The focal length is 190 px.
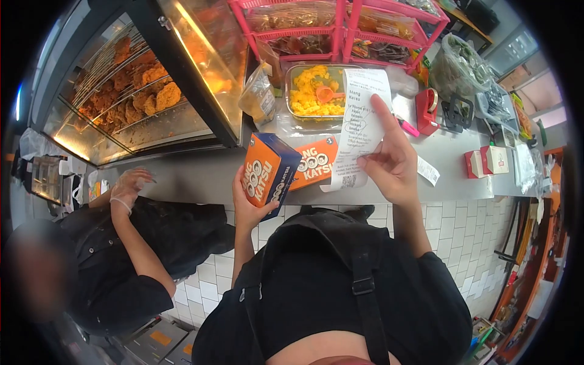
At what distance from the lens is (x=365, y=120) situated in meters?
0.18

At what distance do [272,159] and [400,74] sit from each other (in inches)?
21.79

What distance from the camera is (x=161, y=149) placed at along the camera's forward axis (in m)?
0.50

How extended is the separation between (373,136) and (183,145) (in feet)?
1.70

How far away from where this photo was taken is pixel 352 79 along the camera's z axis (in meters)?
0.17

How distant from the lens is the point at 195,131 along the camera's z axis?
1.594ft

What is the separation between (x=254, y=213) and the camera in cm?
39.4

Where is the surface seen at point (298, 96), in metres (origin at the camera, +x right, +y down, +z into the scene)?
(0.032, -0.297, 0.555)

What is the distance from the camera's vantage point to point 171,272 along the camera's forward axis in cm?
52.1

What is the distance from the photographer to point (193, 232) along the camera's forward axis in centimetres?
62.1

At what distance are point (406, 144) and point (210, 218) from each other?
2.676 ft

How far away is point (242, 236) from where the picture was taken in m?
0.40

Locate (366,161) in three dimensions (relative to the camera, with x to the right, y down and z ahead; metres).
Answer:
(0.094, -0.033, 0.214)

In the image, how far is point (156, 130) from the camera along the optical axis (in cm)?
49.9

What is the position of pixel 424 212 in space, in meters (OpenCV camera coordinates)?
(1.091, 0.192, 1.209)

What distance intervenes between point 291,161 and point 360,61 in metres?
0.48
